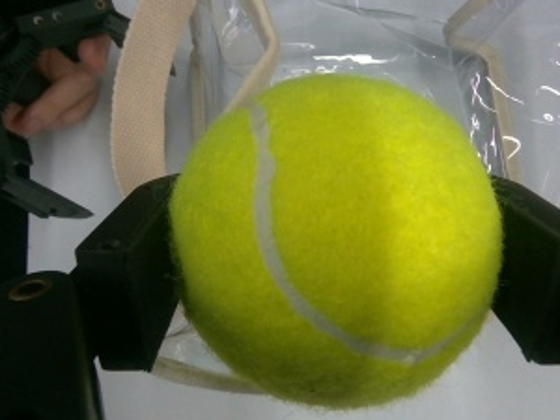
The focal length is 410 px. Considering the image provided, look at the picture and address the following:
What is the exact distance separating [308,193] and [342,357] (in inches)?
1.12

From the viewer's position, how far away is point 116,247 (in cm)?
7.3

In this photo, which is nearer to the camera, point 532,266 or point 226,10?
point 532,266

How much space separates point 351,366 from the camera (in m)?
0.069

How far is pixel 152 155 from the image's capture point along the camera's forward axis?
177mm

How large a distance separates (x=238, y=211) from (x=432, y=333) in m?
0.040

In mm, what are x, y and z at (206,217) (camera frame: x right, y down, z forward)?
(-14, 1, 76)

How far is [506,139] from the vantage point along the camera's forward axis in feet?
1.031

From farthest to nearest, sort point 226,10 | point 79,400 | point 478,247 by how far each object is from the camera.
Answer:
1. point 226,10
2. point 478,247
3. point 79,400

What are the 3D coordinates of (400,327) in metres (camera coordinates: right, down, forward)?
(0.020, 0.020, 0.067)

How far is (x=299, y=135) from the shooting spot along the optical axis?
0.246ft

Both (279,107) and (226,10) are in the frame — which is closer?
(279,107)

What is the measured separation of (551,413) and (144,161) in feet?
1.099

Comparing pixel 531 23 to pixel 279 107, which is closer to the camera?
pixel 279 107

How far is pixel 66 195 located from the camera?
320 millimetres

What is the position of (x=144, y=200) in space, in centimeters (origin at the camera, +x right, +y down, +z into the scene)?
(-3.0, -0.2, 9.2)

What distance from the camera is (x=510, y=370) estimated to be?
297mm

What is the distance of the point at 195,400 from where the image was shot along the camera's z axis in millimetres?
301

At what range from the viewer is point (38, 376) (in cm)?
5.5

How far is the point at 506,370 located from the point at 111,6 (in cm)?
35.9

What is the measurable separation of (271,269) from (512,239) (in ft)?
0.179

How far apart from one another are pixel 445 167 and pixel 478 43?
26.8 centimetres

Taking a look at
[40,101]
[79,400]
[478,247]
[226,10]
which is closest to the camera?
[79,400]
